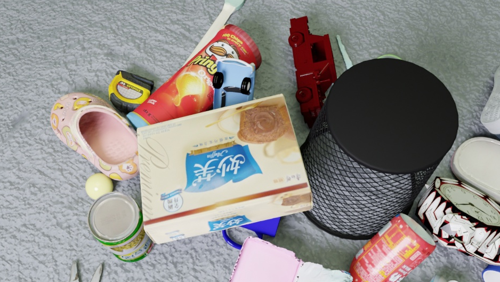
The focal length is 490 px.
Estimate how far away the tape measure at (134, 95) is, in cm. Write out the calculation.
Opposite edges: (138, 75), (118, 110)
Physical size across the line of sight ≈ 6.4 cm
Size in pixels = sqrt((138 - 118)^2 + (110 - 75)^2) = 40 px
Depth = focal length * physical size / size in pixels = 490 * 6.4 / 40 = 78.4 cm
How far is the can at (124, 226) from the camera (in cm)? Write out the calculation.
Opposite edges: (104, 194), (137, 261)
Physical size across the line of sight ≈ 9.9 cm
Size in pixels = sqrt((137 - 104)^2 + (261 - 194)^2) = 75 px
Depth = focal length * physical size / size in pixels = 490 * 9.9 / 75 = 64.7 cm
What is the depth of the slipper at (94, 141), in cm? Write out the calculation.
Opposite edges: (53, 104), (138, 170)
Physical size across the line of sight ≈ 16.0 cm
Size in pixels = sqrt((138 - 53)^2 + (170 - 104)^2) = 108 px
Depth = focal length * physical size / size in pixels = 490 * 16.0 / 108 = 72.6 cm
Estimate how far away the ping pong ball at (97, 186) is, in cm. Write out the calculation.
Opposite edges: (86, 192), (111, 179)
Physical size across the line of sight ≈ 4.2 cm
Size in pixels = sqrt((111 - 86)^2 + (192 - 179)^2) = 28 px
Depth = focal length * physical size / size in pixels = 490 * 4.2 / 28 = 73.5 cm
